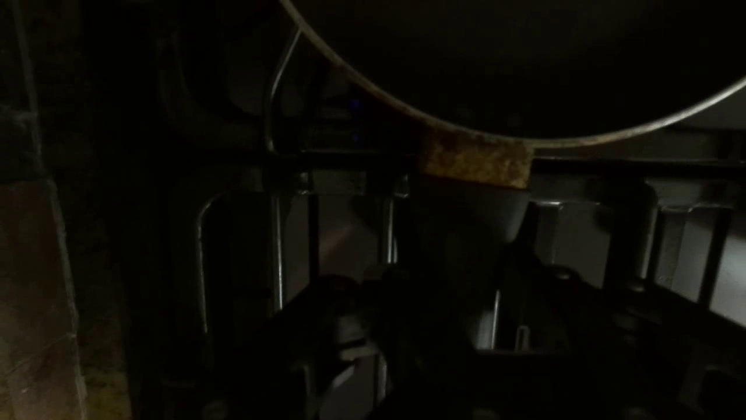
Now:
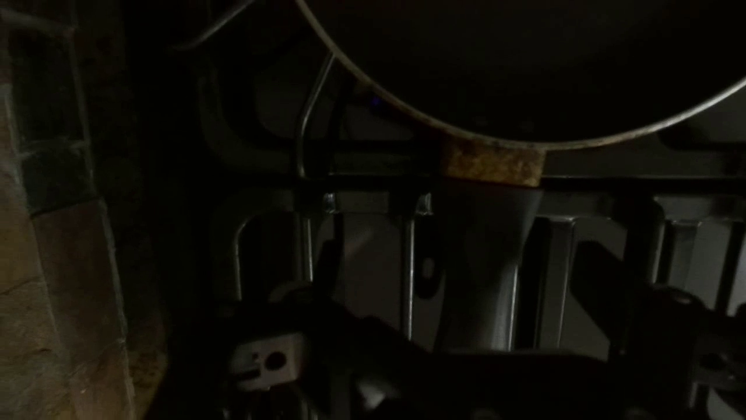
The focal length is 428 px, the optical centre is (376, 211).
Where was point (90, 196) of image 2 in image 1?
[36, 174]
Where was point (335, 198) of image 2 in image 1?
[308, 177]
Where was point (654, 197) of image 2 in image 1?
[645, 180]
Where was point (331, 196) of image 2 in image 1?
[303, 175]
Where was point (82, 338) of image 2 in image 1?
[24, 331]
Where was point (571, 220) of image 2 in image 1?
[558, 205]
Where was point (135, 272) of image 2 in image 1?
[88, 259]
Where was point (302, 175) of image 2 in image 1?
[270, 148]
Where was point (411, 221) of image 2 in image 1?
[390, 202]
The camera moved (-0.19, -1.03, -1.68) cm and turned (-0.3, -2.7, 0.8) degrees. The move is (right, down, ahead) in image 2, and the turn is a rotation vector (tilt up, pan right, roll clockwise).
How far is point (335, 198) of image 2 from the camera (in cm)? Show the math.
In image 1: (308, 177)
Lens distortion: small
With the camera's turn undone = (308, 177) rotated by (0.3, 2.7, -0.8) degrees = (328, 176)
Shift in y = 176 - 198 = -22 px
Pixels from centre = 176 - 211 = -35 px
Depth = (focal length * move down - pixels from centre * move ahead) / shift = (428 * (-1.03) - (-35) * (-1.68)) / (-22) = (-440.84 - 58.8) / (-22) = -499.64 / (-22) = 22.7 cm
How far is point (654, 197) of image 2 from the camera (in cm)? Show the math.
In image 1: (645, 180)
Lens distortion: small
With the camera's turn undone = (645, 180) rotated by (0.3, 2.7, -0.8) degrees = (674, 173)
Shift in y = 173 - 197 = -24 px
Pixels from centre = 173 - 211 = -38 px
Depth = (focal length * move down - pixels from centre * move ahead) / shift = (428 * (-1.03) - (-38) * (-1.68)) / (-24) = (-440.84 - 63.84) / (-24) = -504.68 / (-24) = 21.0 cm
